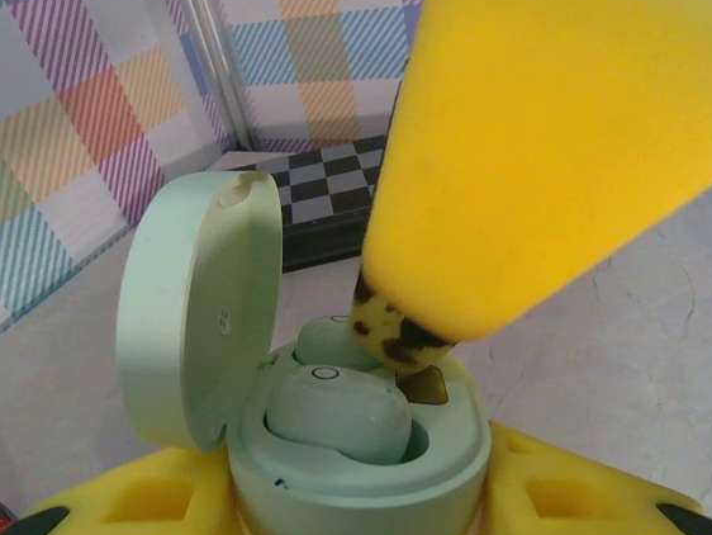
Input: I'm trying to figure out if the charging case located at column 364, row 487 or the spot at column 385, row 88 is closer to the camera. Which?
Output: charging case located at column 364, row 487
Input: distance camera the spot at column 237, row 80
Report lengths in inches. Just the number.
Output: 29.8
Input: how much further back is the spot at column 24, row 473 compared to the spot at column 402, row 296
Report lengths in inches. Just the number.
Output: 11.7
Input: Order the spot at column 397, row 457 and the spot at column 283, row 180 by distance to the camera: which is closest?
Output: spot at column 397, row 457
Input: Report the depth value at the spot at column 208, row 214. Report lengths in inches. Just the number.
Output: 2.4
